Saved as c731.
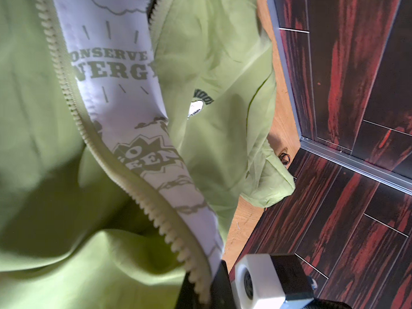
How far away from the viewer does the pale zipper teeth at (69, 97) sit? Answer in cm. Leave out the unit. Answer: 11.1
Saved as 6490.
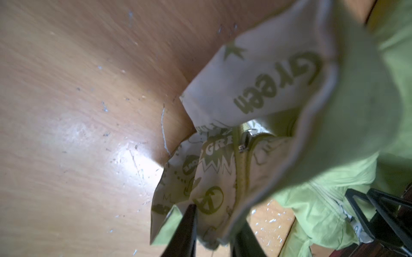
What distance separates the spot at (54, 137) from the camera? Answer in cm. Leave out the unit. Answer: 11.6
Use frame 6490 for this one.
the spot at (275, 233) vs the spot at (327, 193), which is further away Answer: spot at (275, 233)
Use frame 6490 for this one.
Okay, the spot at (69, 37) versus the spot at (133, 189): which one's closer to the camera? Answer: spot at (69, 37)
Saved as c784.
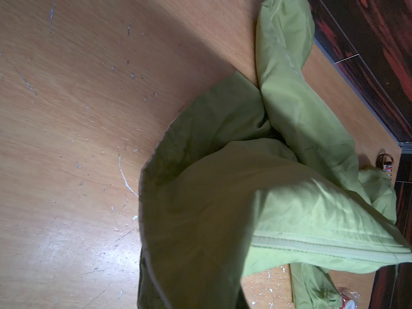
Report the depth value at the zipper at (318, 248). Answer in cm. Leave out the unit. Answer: 14.6
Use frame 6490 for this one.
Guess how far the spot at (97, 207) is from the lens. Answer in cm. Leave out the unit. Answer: 15.0
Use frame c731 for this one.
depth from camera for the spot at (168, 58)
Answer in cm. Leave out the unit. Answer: 14.9
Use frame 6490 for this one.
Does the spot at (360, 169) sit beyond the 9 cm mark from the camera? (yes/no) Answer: yes
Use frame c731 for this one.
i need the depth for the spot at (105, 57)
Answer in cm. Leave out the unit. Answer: 11.0
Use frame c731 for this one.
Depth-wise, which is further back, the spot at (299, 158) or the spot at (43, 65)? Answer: spot at (299, 158)
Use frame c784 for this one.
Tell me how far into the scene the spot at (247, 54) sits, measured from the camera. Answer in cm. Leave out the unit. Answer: 33.9
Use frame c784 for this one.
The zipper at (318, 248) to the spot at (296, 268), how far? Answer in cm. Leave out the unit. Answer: 29.6
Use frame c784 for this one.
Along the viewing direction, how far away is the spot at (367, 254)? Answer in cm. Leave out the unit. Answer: 15.9
